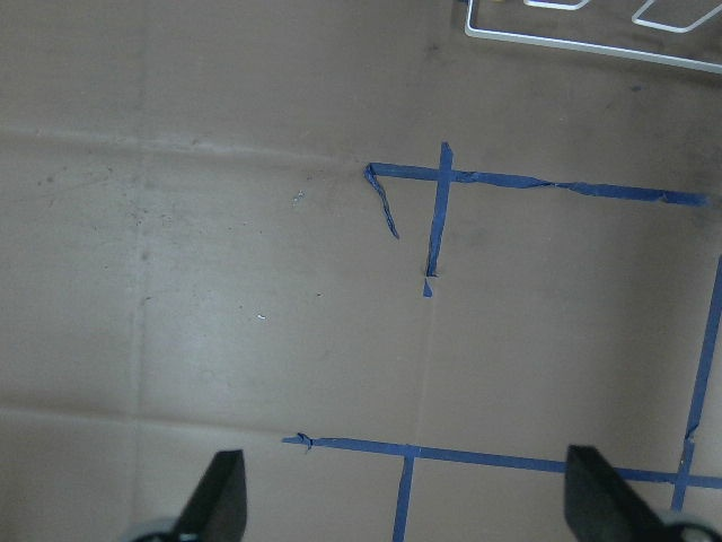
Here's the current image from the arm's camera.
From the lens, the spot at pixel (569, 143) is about 42.4 cm away.
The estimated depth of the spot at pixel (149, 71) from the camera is 42.7 cm.
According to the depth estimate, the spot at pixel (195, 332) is 45.5 cm from the camera.
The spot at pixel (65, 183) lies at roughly 44.1 cm from the camera.
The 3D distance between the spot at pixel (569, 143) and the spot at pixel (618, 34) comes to 9.1 cm.
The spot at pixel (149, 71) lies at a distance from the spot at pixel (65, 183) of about 11.8 cm.
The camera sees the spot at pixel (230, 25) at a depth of 42.0 cm.
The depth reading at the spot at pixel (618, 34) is 41.1 cm.
